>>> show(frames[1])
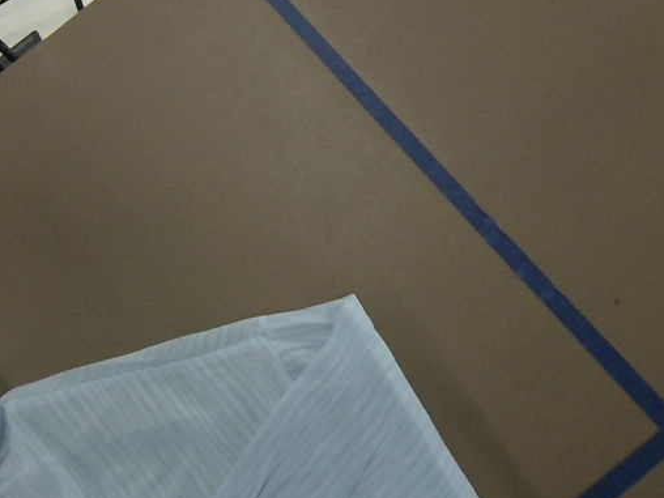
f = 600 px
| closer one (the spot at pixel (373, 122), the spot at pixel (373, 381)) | the spot at pixel (373, 381) |
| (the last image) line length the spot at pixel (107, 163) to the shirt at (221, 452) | 18.2 centimeters |
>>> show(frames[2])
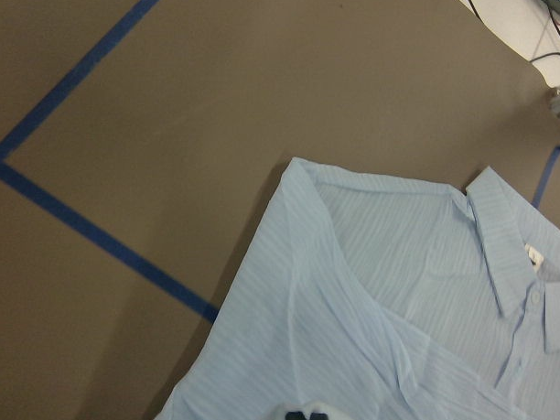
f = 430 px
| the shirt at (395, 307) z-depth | 35.1 centimeters |
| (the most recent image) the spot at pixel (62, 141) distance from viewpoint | 27.9 centimeters |
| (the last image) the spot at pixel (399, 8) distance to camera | 41.6 centimeters |
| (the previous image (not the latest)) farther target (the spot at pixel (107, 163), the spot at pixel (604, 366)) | the spot at pixel (107, 163) |
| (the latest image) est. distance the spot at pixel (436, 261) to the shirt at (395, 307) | 6.1 centimeters |
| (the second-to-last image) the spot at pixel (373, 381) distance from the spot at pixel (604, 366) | 10.7 centimeters |
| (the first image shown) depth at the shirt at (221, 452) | 29.7 centimeters |
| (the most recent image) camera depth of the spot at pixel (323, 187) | 34.7 centimeters |
